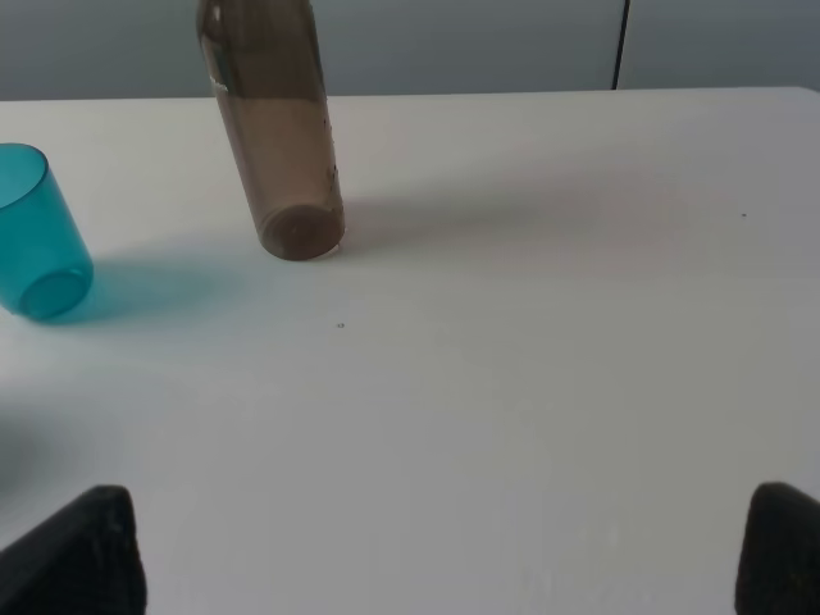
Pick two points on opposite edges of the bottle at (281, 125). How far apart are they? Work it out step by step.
Physical size ≈ 5.8 cm
Edge pixels: (226, 134), (328, 118)
Size in the image = √((328 - 226)² + (134 - 118)²) = 103 px
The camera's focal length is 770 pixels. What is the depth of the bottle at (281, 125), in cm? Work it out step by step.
Depth = focal length × physical size / size in the image = 770 × 5.8 / 103 = 43.4 cm
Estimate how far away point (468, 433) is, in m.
0.40
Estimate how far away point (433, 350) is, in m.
0.44
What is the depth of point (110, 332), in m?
0.47
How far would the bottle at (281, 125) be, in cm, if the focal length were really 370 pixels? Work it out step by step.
Depth = focal length × physical size / size in the image = 370 × 5.8 / 103 = 20.8 cm
